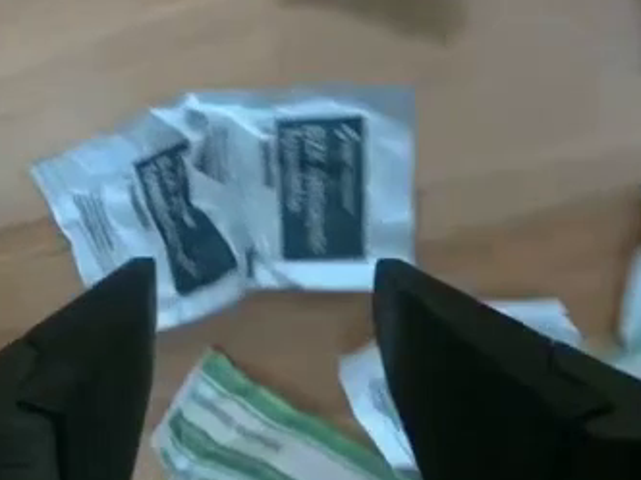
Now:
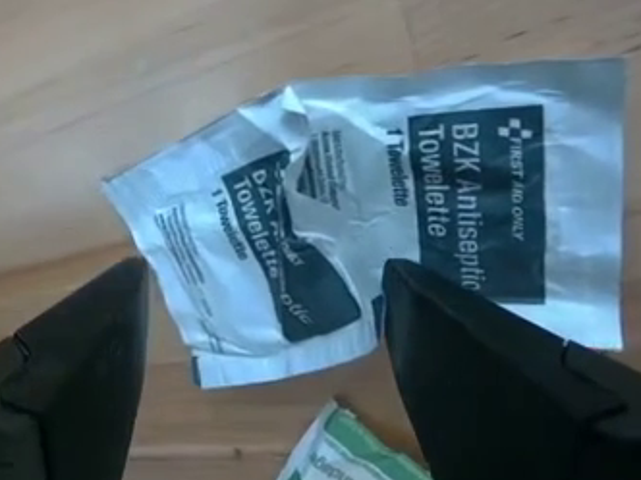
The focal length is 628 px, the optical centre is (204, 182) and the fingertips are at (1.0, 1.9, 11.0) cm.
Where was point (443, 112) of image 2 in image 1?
[300, 118]
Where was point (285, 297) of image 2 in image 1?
[181, 257]
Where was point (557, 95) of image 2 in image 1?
[373, 110]
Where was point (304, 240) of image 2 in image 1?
[198, 208]
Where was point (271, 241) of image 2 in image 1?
[171, 214]
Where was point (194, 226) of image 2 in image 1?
[107, 203]
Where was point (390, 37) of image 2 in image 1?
[263, 63]
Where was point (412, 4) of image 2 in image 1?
[279, 42]
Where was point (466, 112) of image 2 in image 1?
[315, 119]
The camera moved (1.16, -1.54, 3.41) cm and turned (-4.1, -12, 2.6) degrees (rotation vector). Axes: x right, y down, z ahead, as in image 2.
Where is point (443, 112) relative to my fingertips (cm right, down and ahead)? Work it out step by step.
In image 1: (300, 118)
Lens distortion: small
Without the rotation = (300, 118) rotated by (4.1, 12, -2.6) degrees = (439, 59)
Parallax in y = 59 - 112 = -53 px
Pixels from centre = 59 - 182 = -123 px
Depth = (focal length * move down - pixels from centre * move ahead) / parallax = (628 * (-1.54) - (-123) * 3.41) / (-53) = (-967.12 - (-419.43)) / (-53) = -547.69 / (-53) = 10.3 cm
Right of the camera = (x - centre x) * depth / focal length = (443 - 204) * 10.3 / 628 = 3.9 cm
Down from the camera = (y - centre y) * depth / focal length = (112 - 182) * 10.3 / 628 = -1.1 cm
Offset = (right, down, depth) - fingertips = (3.9, -1.1, 10.3) - (1.0, 1.9, 11.0) = (2.9, -3.0, -0.7) cm
Between the fingers? no
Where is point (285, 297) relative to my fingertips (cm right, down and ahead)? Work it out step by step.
In image 1: (181, 257)
Lens distortion: small
Without the rotation = (181, 257) rotated by (4.1, 12, -2.6) degrees = (316, 210)
Parallax in y = 210 - 297 = -87 px
Pixels from centre = 210 - 182 = 28 px
Depth = (focal length * move down - pixels from centre * move ahead) / parallax = (628 * (-1.54) - 28 * 3.41) / (-87) = (-967.12 - 95.48) / (-87) = -1062.6 / (-87) = 12.2 cm
Right of the camera = (x - centre x) * depth / focal length = (285 - 204) * 12.2 / 628 = 1.6 cm
Down from the camera = (y - centre y) * depth / focal length = (297 - 182) * 12.2 / 628 = 2.2 cm
Offset = (right, down, depth) - fingertips = (1.6, 2.2, 12.2) - (1.0, 1.9, 11.0) = (0.6, 0.3, 1.2) cm
Between the fingers? maybe
